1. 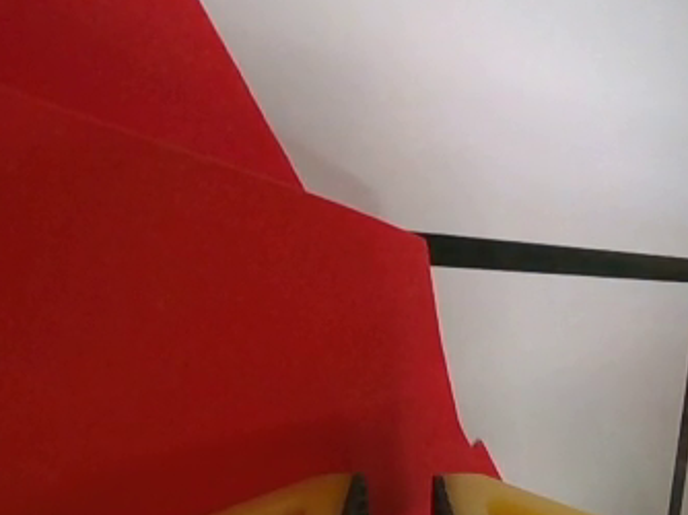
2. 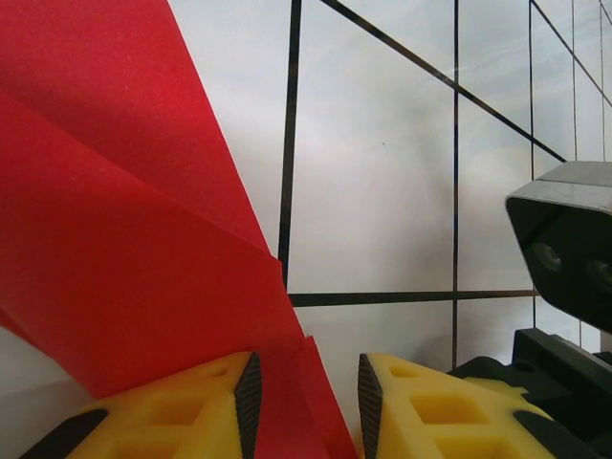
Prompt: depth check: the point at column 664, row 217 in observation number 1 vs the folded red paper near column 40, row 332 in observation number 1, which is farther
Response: point at column 664, row 217 in observation number 1

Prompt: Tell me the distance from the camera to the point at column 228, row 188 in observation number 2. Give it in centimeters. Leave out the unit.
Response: 9.2

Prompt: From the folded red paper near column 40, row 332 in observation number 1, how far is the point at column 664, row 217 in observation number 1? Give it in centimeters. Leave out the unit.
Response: 9.5

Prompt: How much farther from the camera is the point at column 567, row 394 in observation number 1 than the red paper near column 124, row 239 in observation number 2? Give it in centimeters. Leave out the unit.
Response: 4.3

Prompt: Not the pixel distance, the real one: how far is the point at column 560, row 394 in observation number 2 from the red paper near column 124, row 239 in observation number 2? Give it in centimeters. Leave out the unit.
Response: 13.1

